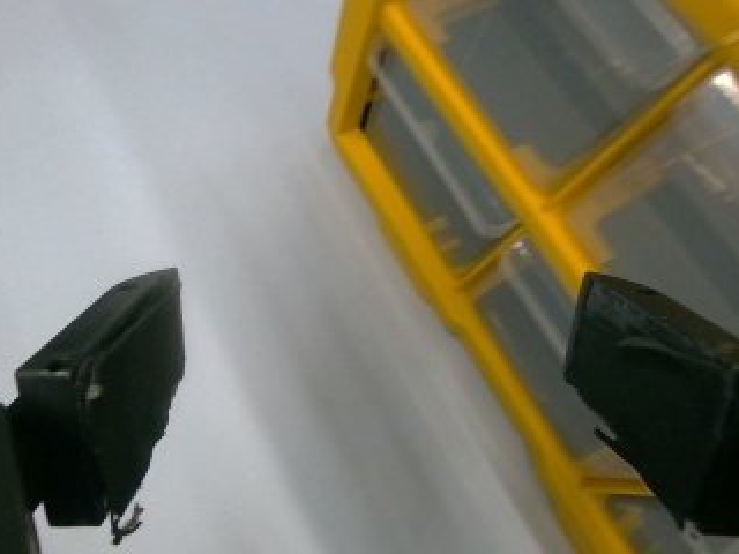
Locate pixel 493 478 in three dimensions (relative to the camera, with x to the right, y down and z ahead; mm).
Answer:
(68, 113, 288)

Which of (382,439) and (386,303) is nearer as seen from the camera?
(382,439)

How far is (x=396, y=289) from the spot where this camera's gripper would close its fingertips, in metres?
0.204

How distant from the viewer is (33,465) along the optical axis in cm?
6.4

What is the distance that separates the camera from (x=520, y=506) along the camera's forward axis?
28.6 centimetres

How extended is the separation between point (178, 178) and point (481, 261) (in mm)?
193

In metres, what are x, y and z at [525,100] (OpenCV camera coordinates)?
(0.059, -0.067, 0.196)

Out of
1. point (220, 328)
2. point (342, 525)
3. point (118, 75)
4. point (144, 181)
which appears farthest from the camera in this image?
point (118, 75)

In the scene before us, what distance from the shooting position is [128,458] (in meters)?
0.072

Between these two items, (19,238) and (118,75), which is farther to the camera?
(118,75)

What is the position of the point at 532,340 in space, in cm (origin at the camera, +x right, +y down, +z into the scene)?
(7.9, 3.1, 25.3)

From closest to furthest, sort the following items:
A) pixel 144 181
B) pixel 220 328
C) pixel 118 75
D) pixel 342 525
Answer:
1. pixel 342 525
2. pixel 220 328
3. pixel 144 181
4. pixel 118 75

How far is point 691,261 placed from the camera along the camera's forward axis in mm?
168

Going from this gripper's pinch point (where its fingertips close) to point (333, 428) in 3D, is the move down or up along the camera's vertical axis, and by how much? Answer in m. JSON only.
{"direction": "down", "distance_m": 0.078}

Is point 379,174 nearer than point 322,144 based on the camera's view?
Yes

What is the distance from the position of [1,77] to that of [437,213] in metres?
0.297

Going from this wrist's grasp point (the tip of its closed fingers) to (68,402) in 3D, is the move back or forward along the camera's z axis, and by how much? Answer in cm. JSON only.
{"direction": "back", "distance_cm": 5.2}

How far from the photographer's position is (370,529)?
0.265 m

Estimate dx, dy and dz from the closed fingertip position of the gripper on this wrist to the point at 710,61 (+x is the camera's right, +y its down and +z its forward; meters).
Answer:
(0.087, -0.061, 0.021)

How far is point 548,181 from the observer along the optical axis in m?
0.202

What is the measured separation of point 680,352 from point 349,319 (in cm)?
23.5

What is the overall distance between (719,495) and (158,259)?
0.921 feet

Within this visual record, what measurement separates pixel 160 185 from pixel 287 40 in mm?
151

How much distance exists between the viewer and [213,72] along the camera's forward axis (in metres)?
0.344

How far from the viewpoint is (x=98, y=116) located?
31.3 centimetres

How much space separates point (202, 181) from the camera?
1.027 feet
